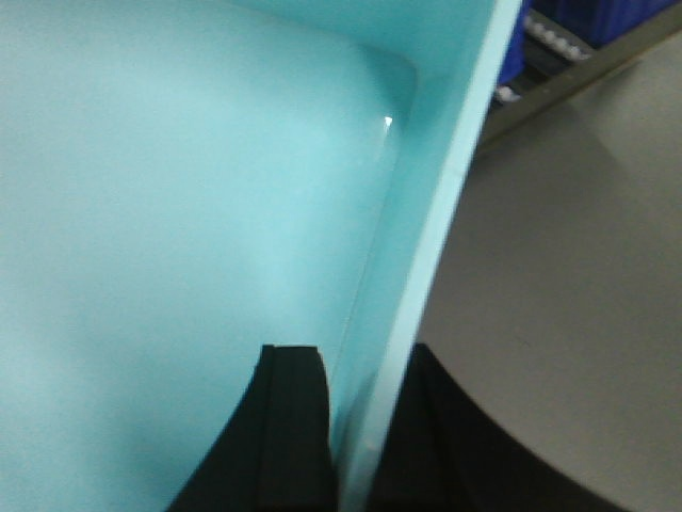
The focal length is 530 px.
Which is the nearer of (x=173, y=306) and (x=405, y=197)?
(x=405, y=197)

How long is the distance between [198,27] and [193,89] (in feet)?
0.076

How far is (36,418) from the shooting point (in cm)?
17.1

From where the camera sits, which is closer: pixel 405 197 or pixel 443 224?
pixel 443 224

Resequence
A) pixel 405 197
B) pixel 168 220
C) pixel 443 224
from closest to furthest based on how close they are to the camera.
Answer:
pixel 443 224 → pixel 405 197 → pixel 168 220

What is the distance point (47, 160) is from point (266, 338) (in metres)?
0.093

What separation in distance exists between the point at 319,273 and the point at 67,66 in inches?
4.32

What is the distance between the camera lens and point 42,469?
0.171 meters

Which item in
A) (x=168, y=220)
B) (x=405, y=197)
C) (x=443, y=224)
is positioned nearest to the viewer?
(x=443, y=224)

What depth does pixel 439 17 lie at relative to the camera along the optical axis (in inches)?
5.57

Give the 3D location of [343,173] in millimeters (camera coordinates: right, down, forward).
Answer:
(1, -23, 176)

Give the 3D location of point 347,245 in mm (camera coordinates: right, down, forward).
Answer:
(3, 2, 177)

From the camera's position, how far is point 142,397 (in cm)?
17.1

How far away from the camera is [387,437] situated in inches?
3.21

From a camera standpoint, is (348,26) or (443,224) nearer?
(443,224)

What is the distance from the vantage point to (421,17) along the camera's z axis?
5.94 inches

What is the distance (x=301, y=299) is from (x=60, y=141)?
9.5 cm

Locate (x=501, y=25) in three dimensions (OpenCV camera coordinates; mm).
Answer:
(31, -41, 101)

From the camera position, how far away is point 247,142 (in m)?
0.173

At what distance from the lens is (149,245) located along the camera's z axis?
0.171 metres

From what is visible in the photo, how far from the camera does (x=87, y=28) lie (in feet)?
0.589

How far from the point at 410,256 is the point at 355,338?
0.170 ft

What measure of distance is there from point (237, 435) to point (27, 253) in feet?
0.426
